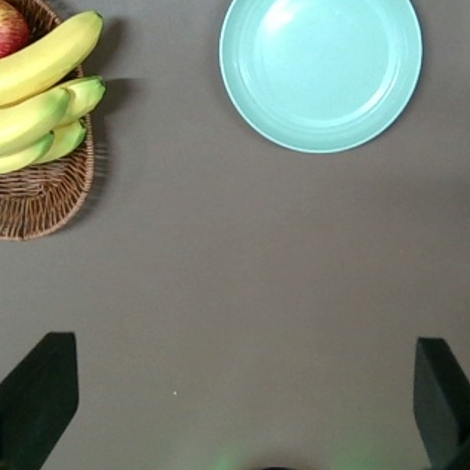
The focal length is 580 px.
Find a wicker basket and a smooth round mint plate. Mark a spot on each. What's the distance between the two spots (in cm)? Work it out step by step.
Wicker basket: pixel (22, 205), depth ≈ 64.2 cm
Smooth round mint plate: pixel (319, 42), depth ≈ 58.1 cm
Offset in the image plane ≈ 37.0 cm
Depth offset = 64.2 - 58.1 = 6.1 cm
Total distance = √(offset in the image plane² + depth offset²) = √(37.0² + 6.1²) = 37.5 cm
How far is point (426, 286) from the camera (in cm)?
63.7
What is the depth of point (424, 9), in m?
0.57
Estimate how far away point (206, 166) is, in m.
0.63
